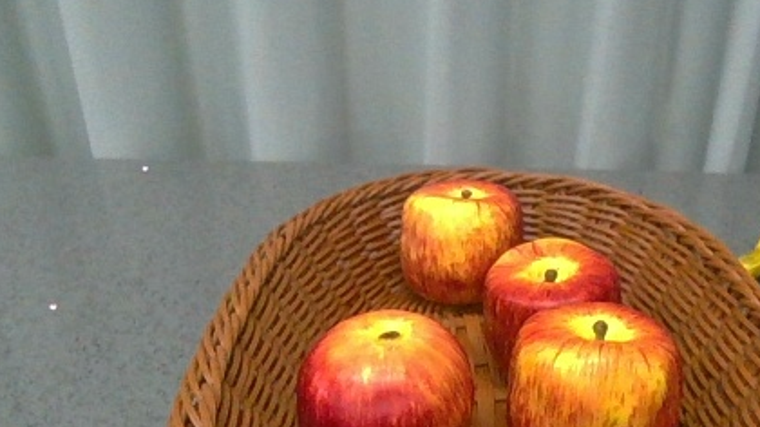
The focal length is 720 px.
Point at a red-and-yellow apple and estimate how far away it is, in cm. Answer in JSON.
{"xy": [386, 388], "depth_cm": 25.5}
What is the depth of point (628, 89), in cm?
65.7
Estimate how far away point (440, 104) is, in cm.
65.8
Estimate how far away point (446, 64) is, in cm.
64.0
